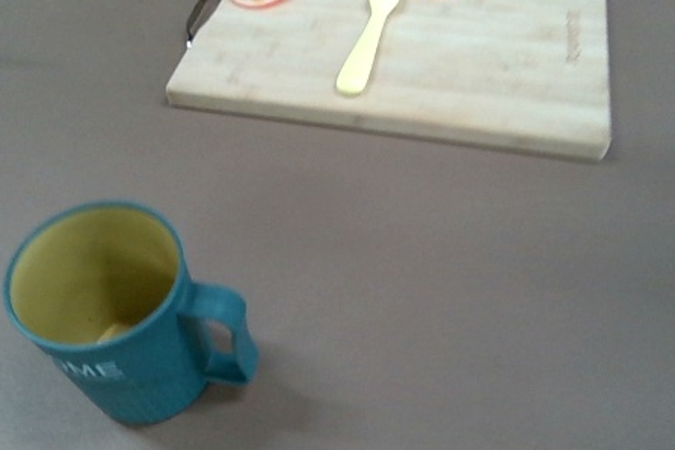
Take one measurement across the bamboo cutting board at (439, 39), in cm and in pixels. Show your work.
Actual size ≈ 32.2 cm
Opposite edges: (215, 12), (608, 61)
Size in pixels = √((608 − 215)² + (61 − 12)²) = 396 px
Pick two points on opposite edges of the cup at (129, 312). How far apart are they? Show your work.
Actual size ≈ 11.9 cm
Opposite edges: (41, 224), (204, 387)
Size in pixels = √((204 − 41)² + (387 − 224)²) = 231 px
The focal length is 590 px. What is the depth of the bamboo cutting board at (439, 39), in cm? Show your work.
Depth = focal length × actual size ÷ size in pixels = 590 × 32.2 ÷ 396 = 48.0 cm
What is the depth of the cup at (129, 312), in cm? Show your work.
Depth = focal length × actual size ÷ size in pixels = 590 × 11.9 ÷ 231 = 30.4 cm
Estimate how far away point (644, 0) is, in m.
0.506
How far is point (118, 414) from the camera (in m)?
0.312
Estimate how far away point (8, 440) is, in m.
0.325
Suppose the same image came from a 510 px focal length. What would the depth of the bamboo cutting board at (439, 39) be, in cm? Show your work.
Depth = focal length × actual size ÷ size in pixels = 510 × 32.2 ÷ 396 = 41.5 cm
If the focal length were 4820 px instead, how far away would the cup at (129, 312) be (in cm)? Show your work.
Depth = focal length × actual size ÷ size in pixels = 4820 × 11.9 ÷ 231 = 248.3 cm
